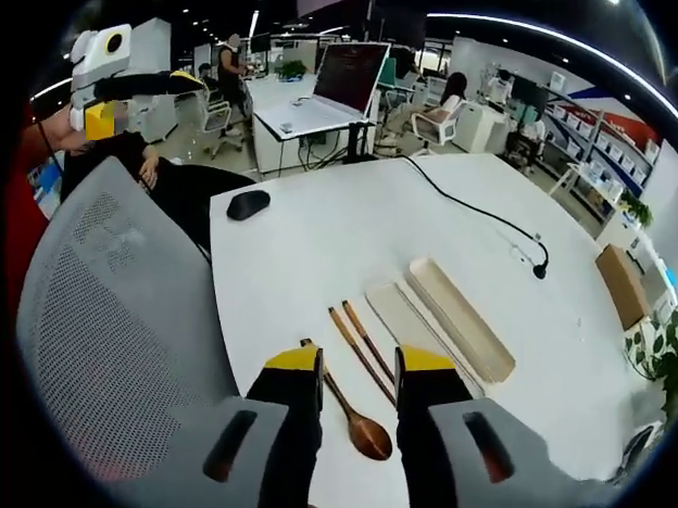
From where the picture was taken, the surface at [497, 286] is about 0.4 meters away.
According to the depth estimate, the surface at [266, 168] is 2.2 meters from the camera.
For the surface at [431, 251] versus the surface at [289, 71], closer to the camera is the surface at [431, 251].
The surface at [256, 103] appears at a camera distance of 1.5 meters.
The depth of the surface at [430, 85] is 2.8 meters.
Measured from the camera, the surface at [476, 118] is 2.7 meters away.
